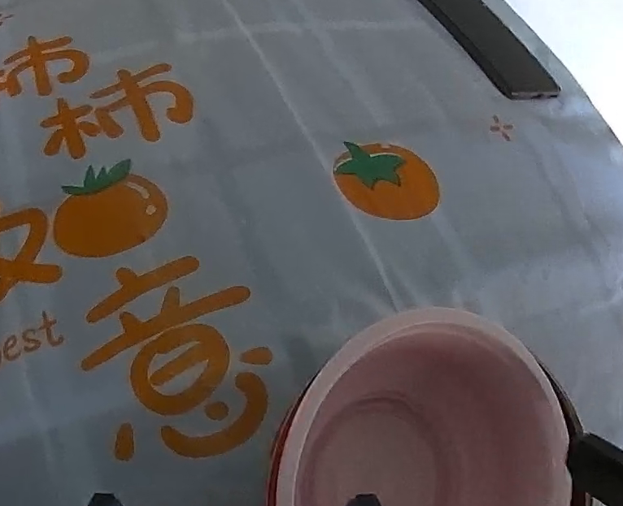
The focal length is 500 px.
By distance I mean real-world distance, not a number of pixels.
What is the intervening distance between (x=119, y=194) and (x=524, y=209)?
0.775ft

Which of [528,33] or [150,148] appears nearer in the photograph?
[150,148]

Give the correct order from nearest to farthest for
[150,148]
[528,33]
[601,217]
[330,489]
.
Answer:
[330,489], [150,148], [601,217], [528,33]

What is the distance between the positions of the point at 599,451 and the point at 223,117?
0.239 meters

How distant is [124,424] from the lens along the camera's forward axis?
18.3cm

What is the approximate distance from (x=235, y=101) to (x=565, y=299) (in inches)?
8.75

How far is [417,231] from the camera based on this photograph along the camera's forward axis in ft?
0.868

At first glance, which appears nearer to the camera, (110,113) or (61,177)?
(61,177)

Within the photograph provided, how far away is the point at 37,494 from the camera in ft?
0.525

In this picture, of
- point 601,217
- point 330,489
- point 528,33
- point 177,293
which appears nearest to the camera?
point 330,489

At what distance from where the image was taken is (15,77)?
0.859ft

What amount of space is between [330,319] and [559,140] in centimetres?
25.2

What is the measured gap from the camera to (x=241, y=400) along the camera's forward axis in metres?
0.199

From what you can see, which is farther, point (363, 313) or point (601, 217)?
point (601, 217)

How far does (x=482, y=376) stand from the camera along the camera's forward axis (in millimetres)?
175

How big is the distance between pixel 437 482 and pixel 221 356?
0.351 feet

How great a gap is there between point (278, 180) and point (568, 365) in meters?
0.188

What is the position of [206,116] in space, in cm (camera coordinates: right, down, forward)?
(-5.5, -7.8, 27.0)

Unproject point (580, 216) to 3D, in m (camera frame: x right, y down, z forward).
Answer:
(0.186, -0.035, 0.312)

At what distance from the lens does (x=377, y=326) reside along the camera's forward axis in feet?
0.487

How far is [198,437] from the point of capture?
0.615 feet

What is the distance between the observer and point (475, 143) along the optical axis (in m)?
0.314

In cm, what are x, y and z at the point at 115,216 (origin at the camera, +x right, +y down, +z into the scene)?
(-9.2, -2.0, 22.7)
